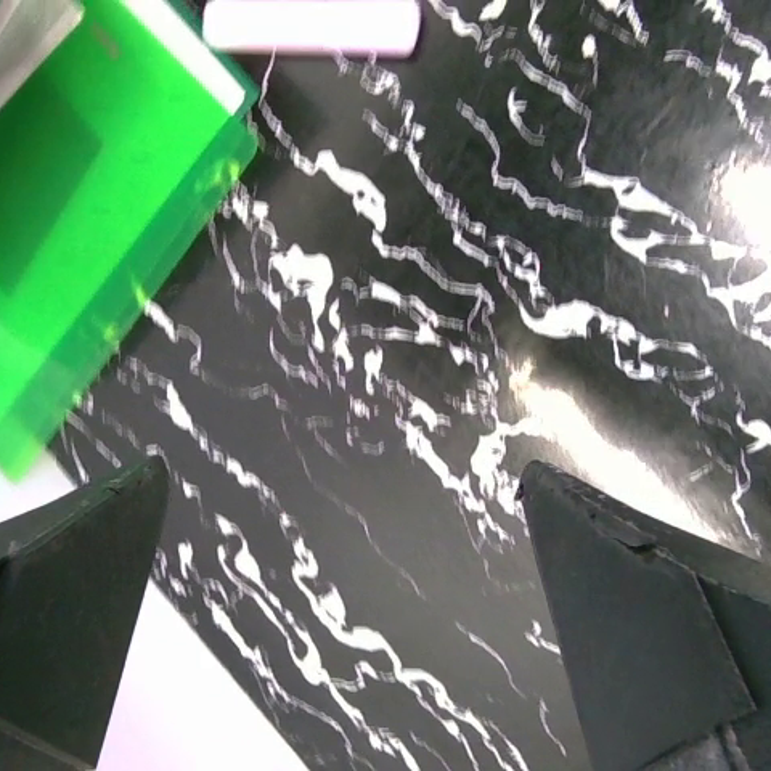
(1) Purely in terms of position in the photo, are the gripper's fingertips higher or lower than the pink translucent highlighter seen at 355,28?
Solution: lower
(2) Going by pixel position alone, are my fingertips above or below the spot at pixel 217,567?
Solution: above
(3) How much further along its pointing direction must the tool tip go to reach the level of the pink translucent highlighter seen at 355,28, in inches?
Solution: 10.1
